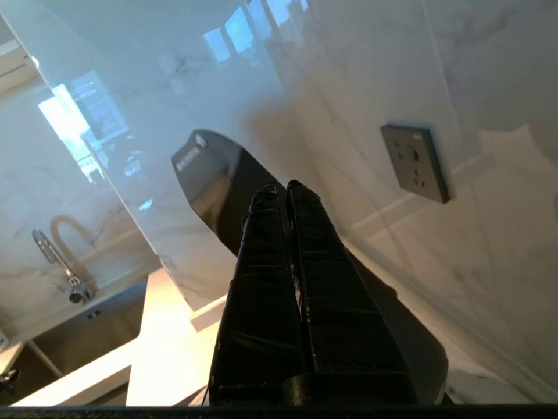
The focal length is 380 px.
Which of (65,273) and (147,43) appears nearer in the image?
(147,43)

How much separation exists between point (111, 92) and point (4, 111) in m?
0.621

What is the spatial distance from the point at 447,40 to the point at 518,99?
0.231ft

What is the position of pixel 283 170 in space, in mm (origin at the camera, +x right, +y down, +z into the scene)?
(9, -87, 835)

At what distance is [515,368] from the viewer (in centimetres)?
44.1

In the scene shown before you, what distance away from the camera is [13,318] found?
4.041ft

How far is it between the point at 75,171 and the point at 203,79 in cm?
66.8

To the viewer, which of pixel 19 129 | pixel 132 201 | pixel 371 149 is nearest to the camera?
pixel 371 149

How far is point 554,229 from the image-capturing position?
0.922 ft

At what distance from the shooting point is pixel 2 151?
3.562ft

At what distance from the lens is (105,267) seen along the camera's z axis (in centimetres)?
126.5

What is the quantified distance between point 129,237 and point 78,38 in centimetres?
75.1

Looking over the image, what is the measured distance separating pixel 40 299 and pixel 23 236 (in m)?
0.233

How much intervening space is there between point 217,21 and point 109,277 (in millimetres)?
949

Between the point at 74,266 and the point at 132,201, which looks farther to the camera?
the point at 74,266

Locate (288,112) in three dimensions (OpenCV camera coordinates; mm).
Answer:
(18, -206, 801)

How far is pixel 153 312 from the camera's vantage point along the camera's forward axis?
97.0 centimetres

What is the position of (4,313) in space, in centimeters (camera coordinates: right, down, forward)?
(-93.6, 35.4, 122.0)

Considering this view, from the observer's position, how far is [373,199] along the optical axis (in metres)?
0.610

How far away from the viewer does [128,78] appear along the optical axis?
0.689 metres

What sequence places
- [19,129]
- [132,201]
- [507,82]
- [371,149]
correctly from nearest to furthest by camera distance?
[507,82], [371,149], [132,201], [19,129]

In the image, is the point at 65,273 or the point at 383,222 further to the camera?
the point at 65,273

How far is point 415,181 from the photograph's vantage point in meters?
0.440
